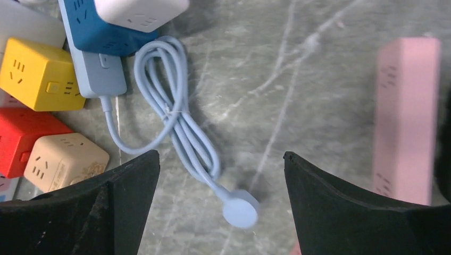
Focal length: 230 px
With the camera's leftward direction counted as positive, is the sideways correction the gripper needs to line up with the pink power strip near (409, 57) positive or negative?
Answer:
negative
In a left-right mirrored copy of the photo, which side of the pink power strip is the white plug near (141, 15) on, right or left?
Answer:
right
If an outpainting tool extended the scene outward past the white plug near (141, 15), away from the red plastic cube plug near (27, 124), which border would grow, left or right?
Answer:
right
